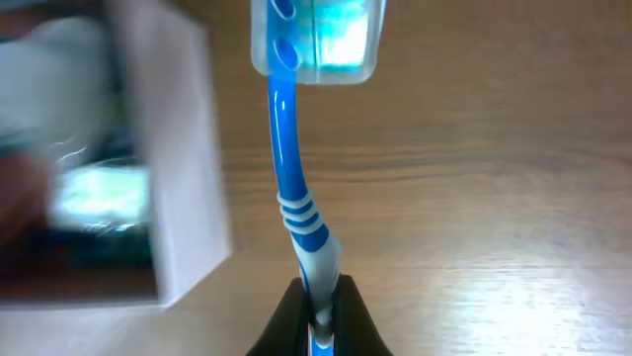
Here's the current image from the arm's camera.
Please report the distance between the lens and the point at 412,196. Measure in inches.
9.9in
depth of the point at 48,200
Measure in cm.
26.9cm
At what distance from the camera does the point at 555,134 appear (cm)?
23.0cm
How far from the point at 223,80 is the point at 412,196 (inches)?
7.0in
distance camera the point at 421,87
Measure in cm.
24.0cm
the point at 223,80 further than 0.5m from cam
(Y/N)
N
